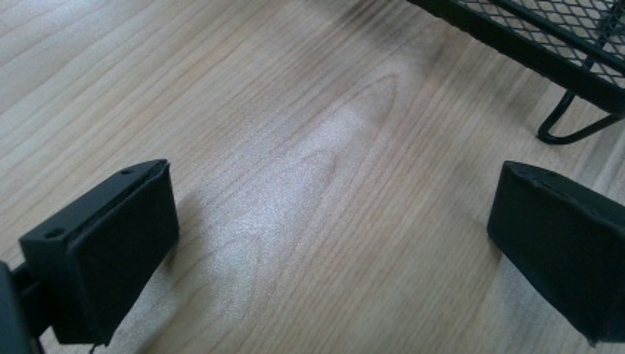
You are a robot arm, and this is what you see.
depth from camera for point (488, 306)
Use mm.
100 mm.
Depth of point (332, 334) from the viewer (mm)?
97 mm.
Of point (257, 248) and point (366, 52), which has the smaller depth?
Point (257, 248).
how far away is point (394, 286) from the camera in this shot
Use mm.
102 mm.
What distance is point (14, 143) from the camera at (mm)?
122 mm.
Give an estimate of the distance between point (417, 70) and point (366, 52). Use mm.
24 mm.
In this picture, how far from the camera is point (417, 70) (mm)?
136 mm.
